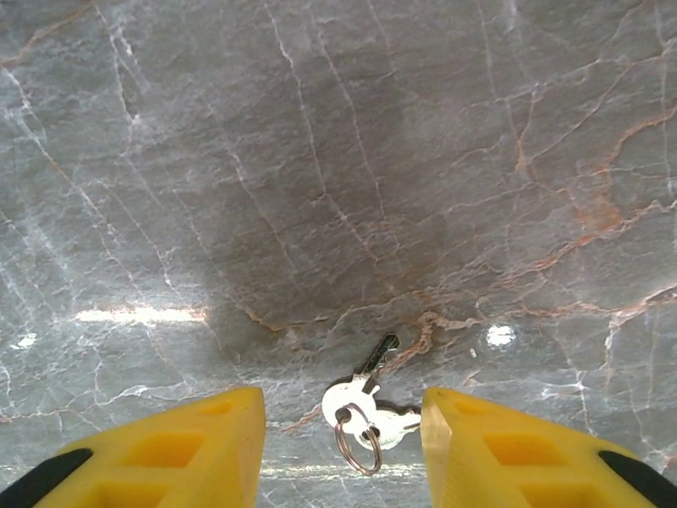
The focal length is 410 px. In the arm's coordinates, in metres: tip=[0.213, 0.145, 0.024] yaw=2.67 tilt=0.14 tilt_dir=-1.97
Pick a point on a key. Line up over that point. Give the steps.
Key: at (363, 379)
Going straight down, the gripper lands at: (344, 373)
Gap right in the image ≈ 0.005 m
Gap up in the image ≈ -0.002 m
Image right, in the arm's axes = (cos(yaw), sin(yaw)) = (cos(2.67), sin(2.67)) = (-0.891, 0.454)
Image up, in the arm's axes = (-sin(yaw), cos(yaw)) = (-0.454, -0.891)
Move = gap right × image right + gap up × image up = 0.005 × (-0.891, 0.454) + (-0.002) × (-0.454, -0.891) = (-0.004, 0.004) m
Target = tip + move = (0.213, 0.145) + (-0.004, 0.004) = (0.209, 0.149) m
Distance to move = √((-0.004)² + 0.004²) = 0.006 m
Already lined up (within 0.02 m)? 0.006 < 0.02, so yes
